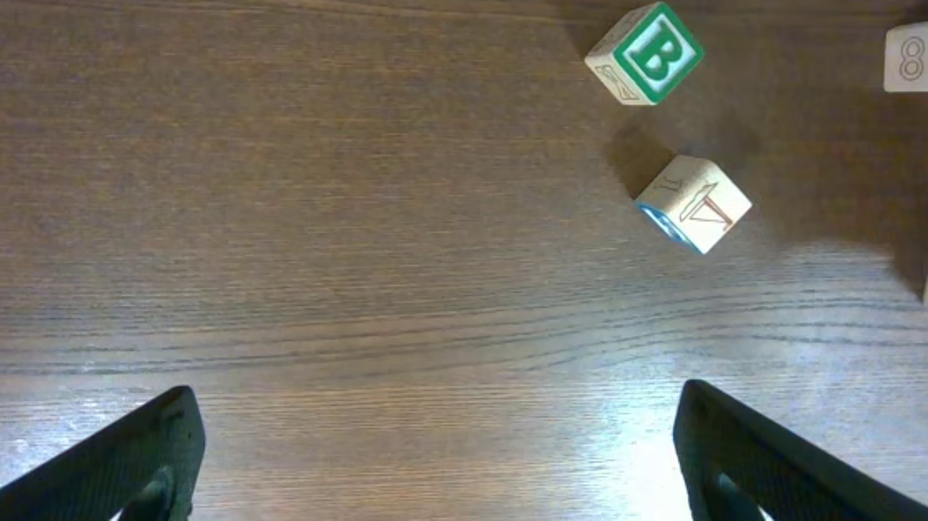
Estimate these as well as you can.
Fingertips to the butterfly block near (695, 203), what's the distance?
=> 18.3 centimetres.
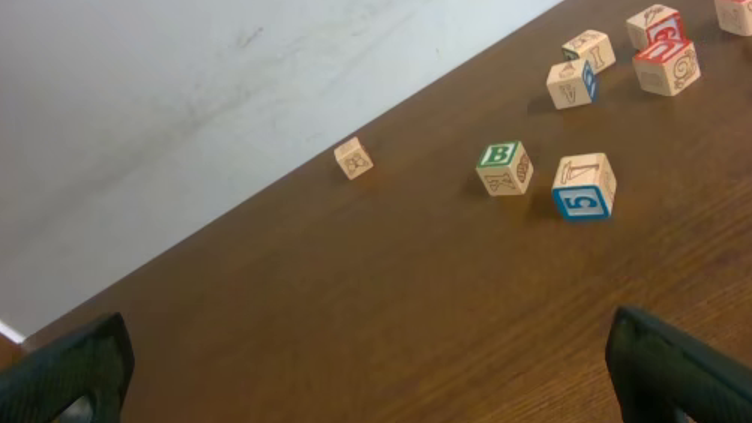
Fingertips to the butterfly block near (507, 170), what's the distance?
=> 28.8 centimetres.
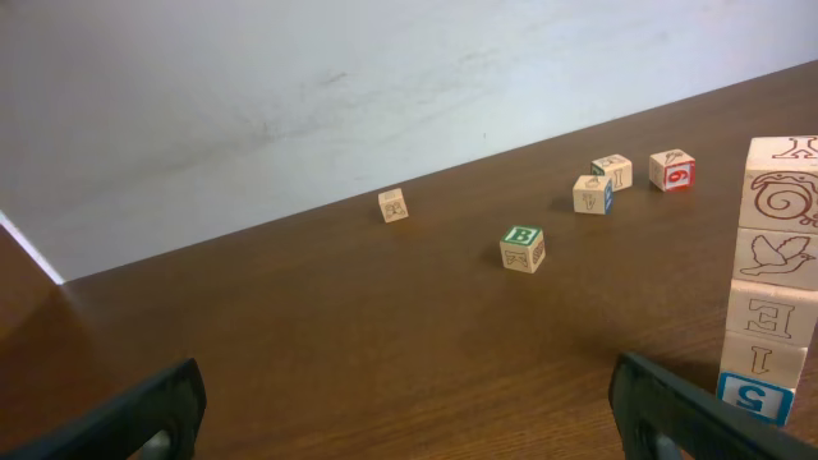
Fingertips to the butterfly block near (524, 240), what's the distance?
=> 29.7 centimetres.
